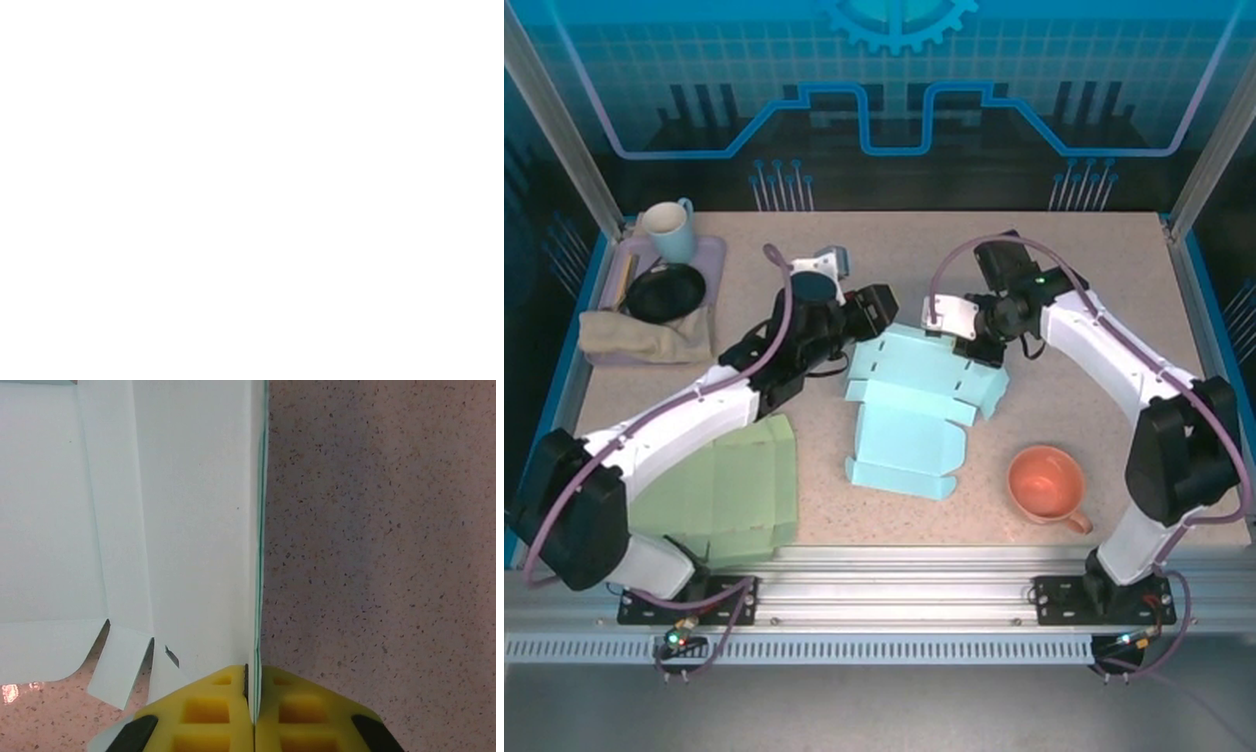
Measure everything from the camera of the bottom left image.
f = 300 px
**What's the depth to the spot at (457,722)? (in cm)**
Approximately 28.0 cm

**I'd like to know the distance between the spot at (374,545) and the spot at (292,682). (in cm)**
Approximately 21.2 cm

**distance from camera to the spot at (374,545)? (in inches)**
Approximately 10.2 in

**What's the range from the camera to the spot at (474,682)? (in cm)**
Approximately 28.4 cm

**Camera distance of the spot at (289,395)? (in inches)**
Approximately 9.5 in

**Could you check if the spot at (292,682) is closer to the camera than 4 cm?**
No

